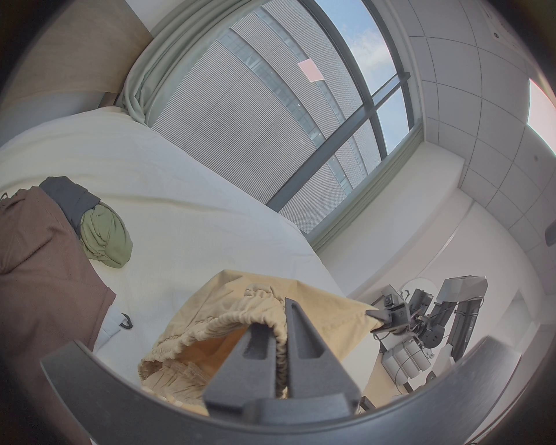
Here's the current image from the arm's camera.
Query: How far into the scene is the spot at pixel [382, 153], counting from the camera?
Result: Maybe 1731 millimeters.
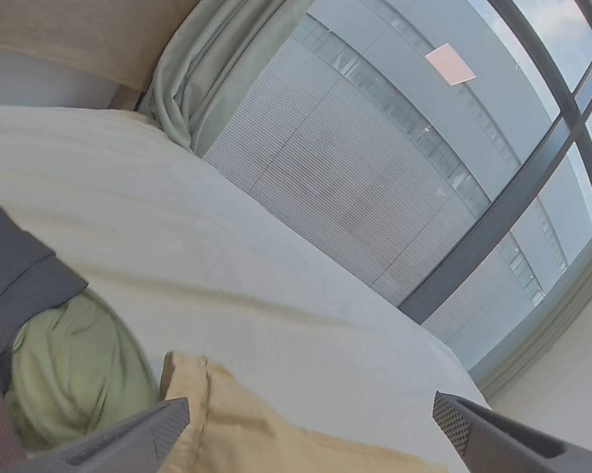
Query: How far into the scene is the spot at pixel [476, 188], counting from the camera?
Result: Maybe 1182 millimeters.
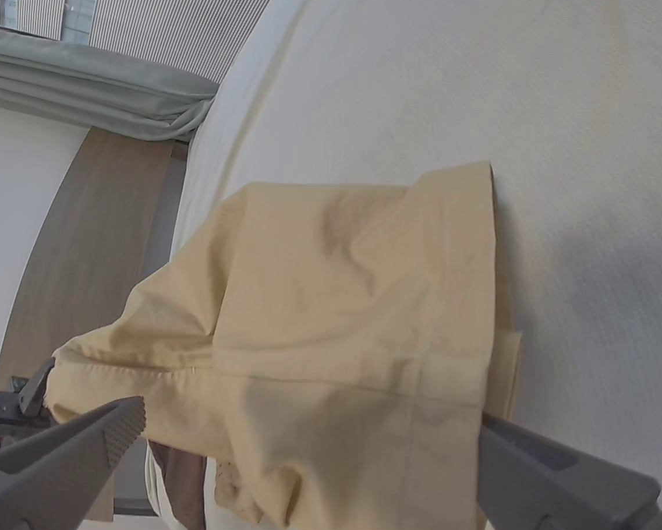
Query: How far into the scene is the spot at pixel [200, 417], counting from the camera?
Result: Maybe 213 millimeters.
